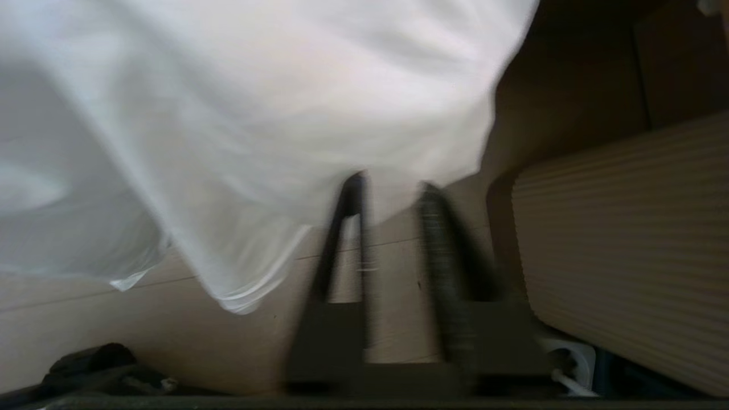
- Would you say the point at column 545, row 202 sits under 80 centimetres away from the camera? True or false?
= True
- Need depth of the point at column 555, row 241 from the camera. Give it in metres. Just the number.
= 0.472
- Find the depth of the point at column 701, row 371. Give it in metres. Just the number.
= 0.323
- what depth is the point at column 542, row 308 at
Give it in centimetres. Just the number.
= 52.5
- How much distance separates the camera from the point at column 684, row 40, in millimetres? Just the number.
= 631
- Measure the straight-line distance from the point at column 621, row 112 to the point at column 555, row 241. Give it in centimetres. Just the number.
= 40.1
